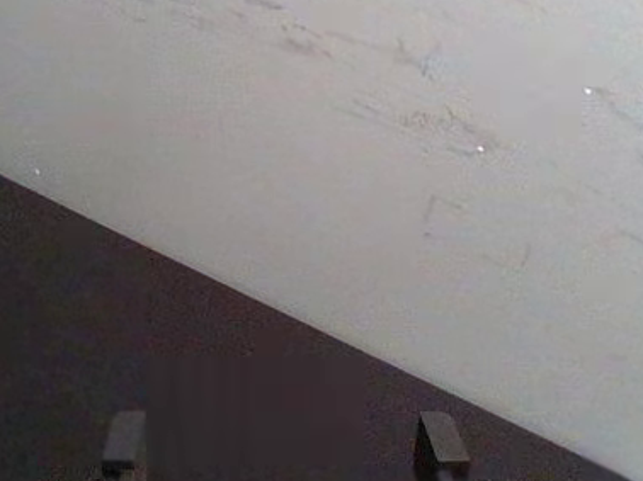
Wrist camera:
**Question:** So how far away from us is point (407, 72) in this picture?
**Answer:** 39.1 cm

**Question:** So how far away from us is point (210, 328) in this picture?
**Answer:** 40.8 cm

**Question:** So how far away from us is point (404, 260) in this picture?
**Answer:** 43.6 cm

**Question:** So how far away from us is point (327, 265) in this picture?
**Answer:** 44.7 cm

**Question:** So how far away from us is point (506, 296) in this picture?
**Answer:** 43.5 cm

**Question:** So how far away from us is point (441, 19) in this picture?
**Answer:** 37.7 cm

